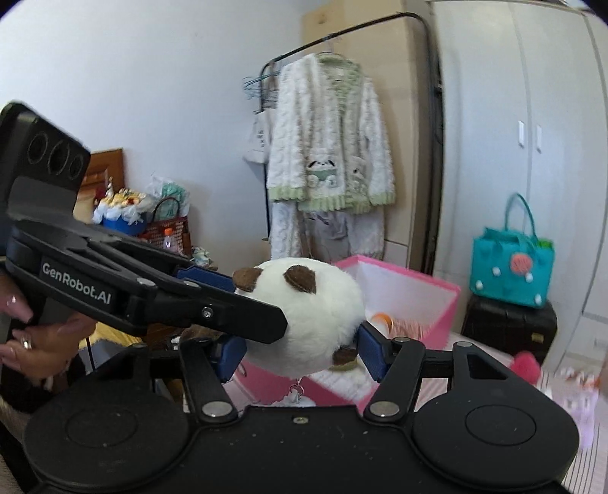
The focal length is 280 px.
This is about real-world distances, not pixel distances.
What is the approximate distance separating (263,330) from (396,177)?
1258 millimetres

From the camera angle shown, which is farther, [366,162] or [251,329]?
[366,162]

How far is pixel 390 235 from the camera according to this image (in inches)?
52.59

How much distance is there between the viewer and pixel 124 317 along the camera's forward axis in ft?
0.282

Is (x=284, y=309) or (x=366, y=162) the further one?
(x=366, y=162)

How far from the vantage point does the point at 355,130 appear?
1.050 meters

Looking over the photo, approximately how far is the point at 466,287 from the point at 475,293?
0.192 m

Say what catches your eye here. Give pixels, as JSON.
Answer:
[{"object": "striped bedspread", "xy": [433, 379]}]

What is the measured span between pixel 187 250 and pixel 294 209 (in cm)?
51.2

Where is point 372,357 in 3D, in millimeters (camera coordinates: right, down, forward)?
(31, 40, 115)

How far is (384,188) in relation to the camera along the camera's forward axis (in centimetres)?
112.8

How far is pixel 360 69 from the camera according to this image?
977 millimetres

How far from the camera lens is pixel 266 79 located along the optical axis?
123.3cm

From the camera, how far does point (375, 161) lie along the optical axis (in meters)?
1.111

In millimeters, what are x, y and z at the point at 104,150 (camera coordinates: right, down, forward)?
(-913, -529, 1013)

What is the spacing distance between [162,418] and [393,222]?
1.362 m

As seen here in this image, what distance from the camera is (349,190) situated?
1.093 metres
